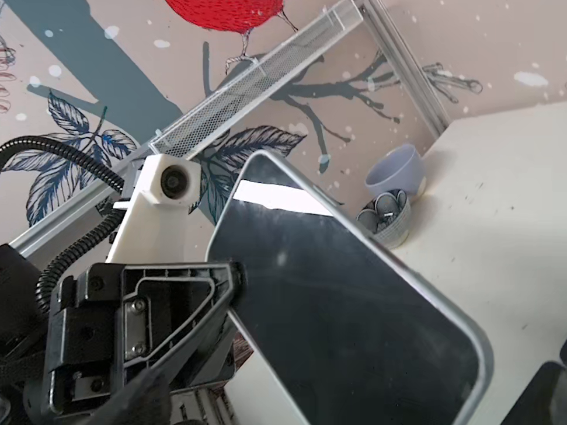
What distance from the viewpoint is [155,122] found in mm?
737

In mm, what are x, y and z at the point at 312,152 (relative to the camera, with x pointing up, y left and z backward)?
(121, -65, -834)

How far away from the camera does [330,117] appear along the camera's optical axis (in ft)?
2.759

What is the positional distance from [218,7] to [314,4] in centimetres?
20.3

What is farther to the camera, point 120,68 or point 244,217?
point 120,68

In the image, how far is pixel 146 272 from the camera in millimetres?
243

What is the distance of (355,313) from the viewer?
15.7 cm

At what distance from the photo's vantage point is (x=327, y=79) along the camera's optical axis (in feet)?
2.728

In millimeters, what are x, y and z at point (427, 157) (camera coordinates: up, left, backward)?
(114, -319, -824)

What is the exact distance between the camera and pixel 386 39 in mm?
843

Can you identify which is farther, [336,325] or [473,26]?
[473,26]

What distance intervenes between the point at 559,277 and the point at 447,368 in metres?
0.359

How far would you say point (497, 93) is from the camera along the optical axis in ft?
2.384

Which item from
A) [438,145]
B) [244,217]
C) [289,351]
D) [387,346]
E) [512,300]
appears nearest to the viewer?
[387,346]

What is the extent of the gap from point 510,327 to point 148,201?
0.366 m

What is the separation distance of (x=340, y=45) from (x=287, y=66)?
6.82 inches

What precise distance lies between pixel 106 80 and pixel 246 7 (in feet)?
0.922

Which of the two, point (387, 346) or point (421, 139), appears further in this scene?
point (421, 139)

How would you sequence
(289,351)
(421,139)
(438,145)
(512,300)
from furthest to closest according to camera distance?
1. (421,139)
2. (438,145)
3. (512,300)
4. (289,351)

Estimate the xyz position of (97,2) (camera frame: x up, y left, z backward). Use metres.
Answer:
(0.330, 0.301, -0.695)

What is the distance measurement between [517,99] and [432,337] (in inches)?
29.36

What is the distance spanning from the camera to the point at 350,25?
73.5 cm

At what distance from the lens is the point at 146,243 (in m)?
0.280
